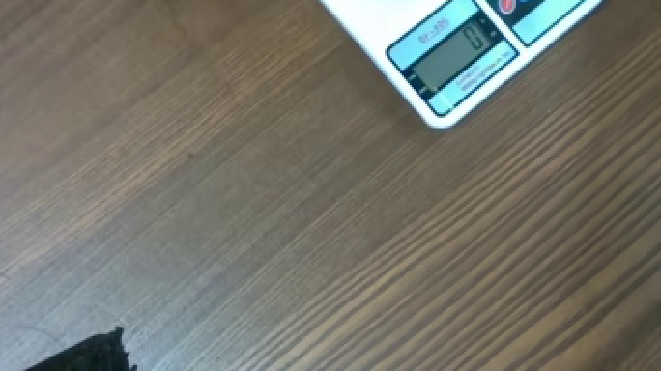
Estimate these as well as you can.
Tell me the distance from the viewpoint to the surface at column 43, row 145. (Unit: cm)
approximately 42.6 centimeters
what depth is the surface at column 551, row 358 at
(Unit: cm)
approximately 36.7 centimeters
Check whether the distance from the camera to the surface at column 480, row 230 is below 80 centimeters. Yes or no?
yes
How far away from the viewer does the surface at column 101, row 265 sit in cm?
approximately 40.9 centimeters
